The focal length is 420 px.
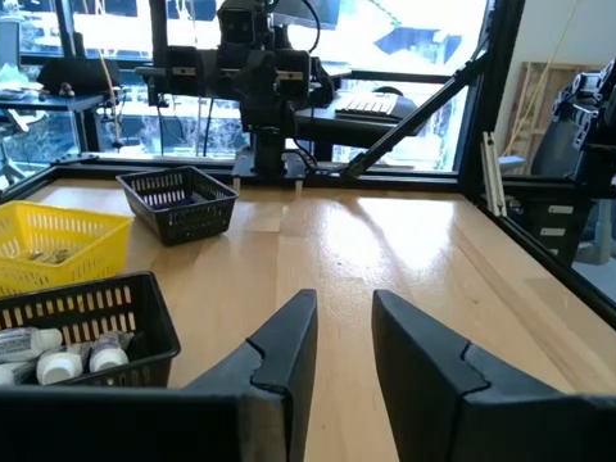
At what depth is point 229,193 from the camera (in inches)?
21.20

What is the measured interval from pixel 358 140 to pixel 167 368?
788 millimetres

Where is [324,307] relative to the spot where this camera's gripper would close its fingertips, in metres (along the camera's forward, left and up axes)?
(0.295, -0.006, -0.054)

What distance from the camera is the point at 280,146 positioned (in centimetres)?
71.2

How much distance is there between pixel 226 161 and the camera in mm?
796

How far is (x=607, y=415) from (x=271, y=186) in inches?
27.61

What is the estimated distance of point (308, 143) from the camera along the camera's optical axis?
1.03m

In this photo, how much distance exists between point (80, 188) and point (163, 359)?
20.45 inches

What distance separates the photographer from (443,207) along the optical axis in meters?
0.68

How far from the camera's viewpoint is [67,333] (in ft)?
1.06

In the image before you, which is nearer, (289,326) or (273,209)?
(289,326)

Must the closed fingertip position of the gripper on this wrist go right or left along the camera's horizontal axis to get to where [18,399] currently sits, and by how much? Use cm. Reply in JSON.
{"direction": "left", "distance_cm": 3.4}

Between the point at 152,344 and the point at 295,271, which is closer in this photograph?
the point at 152,344

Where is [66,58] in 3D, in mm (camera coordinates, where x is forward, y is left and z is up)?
(2039, 1201, 856)

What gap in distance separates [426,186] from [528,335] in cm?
40.5

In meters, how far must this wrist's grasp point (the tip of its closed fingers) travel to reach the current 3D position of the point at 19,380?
0.24

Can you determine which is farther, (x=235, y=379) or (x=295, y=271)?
(x=295, y=271)

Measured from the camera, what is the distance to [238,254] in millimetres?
492

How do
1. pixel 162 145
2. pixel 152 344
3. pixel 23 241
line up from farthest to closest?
pixel 162 145, pixel 23 241, pixel 152 344

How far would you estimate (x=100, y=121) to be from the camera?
2.21 m

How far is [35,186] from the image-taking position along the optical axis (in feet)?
2.10

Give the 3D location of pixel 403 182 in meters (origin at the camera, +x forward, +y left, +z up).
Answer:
(0.740, -0.169, 0.085)

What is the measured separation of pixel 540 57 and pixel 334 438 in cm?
238.7

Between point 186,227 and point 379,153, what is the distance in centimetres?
36.6

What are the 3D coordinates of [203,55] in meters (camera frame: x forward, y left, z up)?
(0.534, 0.135, 0.225)

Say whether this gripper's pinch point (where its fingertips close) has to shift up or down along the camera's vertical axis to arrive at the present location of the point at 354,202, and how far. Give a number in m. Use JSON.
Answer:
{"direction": "up", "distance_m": 0.067}

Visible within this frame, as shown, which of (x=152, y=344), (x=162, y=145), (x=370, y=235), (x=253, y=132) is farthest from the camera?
(x=162, y=145)
